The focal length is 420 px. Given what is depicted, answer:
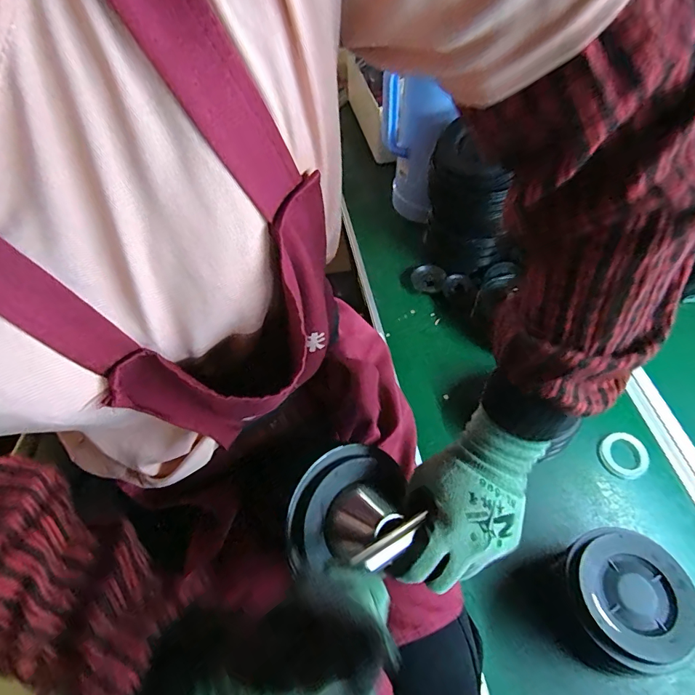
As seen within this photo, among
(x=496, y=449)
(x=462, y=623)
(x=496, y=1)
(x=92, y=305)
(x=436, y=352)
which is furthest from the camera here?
(x=436, y=352)

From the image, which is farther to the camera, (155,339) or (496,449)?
(496,449)

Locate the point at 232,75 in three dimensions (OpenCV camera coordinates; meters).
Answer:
(-0.043, -0.101, 0.158)

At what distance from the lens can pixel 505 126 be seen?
0.204 metres

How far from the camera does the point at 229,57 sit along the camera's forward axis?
15.3 cm

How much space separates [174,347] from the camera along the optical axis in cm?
23.4

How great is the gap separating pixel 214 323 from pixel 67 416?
87 millimetres

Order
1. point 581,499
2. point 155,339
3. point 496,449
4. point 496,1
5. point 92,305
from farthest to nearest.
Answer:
1. point 581,499
2. point 496,449
3. point 155,339
4. point 92,305
5. point 496,1

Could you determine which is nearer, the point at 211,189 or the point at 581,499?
the point at 211,189

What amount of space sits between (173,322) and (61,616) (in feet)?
0.653

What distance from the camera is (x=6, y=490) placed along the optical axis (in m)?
0.285

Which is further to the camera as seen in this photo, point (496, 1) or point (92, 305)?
point (92, 305)

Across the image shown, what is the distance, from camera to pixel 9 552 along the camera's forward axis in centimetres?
26.3

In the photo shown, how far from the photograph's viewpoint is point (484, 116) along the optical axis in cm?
20.8

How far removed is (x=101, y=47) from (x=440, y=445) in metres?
0.527

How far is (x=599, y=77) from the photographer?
6.85 inches

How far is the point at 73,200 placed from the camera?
166 mm

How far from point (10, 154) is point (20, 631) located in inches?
10.34

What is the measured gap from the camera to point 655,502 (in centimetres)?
52.2

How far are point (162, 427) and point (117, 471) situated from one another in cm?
10.3

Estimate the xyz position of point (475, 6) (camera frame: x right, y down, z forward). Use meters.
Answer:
(0.050, -0.133, 0.165)

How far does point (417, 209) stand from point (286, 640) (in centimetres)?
71.1

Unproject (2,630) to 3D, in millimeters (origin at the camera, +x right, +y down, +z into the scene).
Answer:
(-206, 169, 252)
